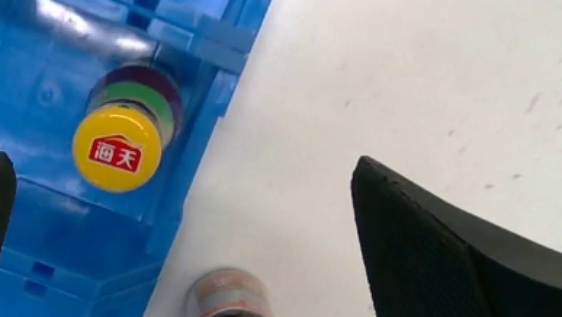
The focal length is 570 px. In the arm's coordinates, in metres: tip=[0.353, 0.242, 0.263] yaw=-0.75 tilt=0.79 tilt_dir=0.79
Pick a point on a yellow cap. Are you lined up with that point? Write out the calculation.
Yellow cap: pixel (115, 144)
Going straight down, the gripper lands at: (182, 107)
Offset right in the image ≈ -0.025 m
Offset up in the image ≈ -0.004 m
Image right, in the arm's axes = (cos(yaw), sin(yaw)) = (cos(-0.75), sin(-0.75)) = (0.732, -0.682)
Image up, in the arm's axes = (-sin(yaw), cos(yaw)) = (0.682, 0.732)
Move = offset right × image right + offset up × image up = -0.025 × (0.732, -0.682) + (-0.004) × (0.682, 0.732) = (-0.021, 0.014) m
Target = tip + move = (0.353, 0.242) + (-0.021, 0.014) = (0.332, 0.256) m
Length of the move = √((-0.021)² + 0.014²) = 0.025 m
Lined up (within 0.02 m)? 0.025 ≥ 0.02, so no
